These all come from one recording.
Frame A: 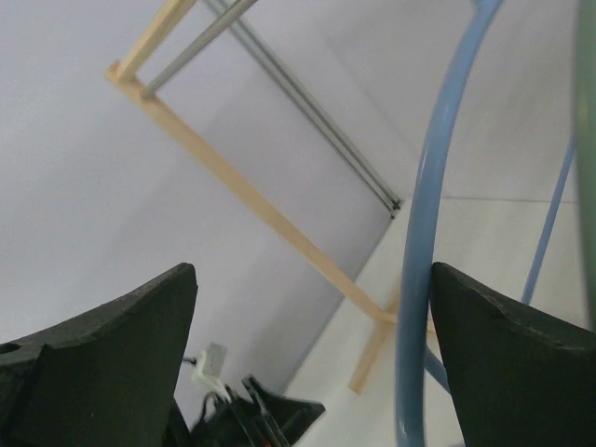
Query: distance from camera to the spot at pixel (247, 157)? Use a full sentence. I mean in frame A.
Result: From the lens, the spot at pixel (247, 157) is about 81.7 centimetres away.
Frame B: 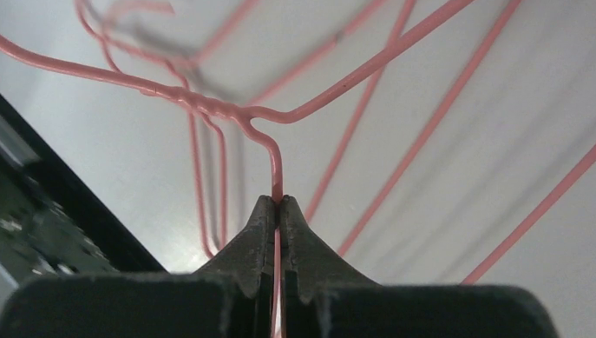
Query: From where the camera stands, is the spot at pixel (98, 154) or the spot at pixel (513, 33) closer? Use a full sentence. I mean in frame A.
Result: In the comparison between the spot at pixel (98, 154) and the spot at pixel (513, 33), the closer to the camera is the spot at pixel (513, 33).
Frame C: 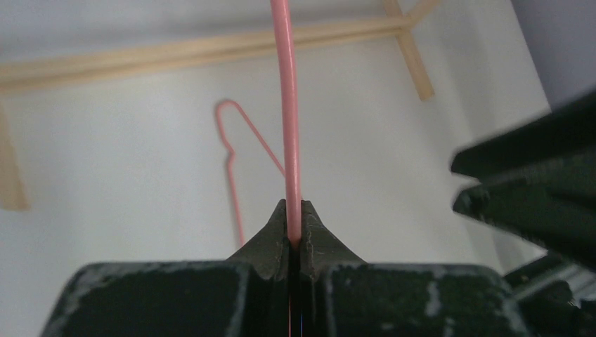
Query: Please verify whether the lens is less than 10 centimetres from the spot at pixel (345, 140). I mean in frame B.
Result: nope
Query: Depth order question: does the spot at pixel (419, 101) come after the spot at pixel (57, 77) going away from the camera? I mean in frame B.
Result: nope
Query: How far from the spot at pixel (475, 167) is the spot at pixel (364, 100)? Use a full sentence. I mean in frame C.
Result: From the spot at pixel (364, 100) to the spot at pixel (475, 167) it is 35.3 centimetres.
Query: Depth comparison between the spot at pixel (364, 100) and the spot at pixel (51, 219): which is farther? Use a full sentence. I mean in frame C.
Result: Between the spot at pixel (364, 100) and the spot at pixel (51, 219), the one lying at greater depth is the spot at pixel (364, 100).
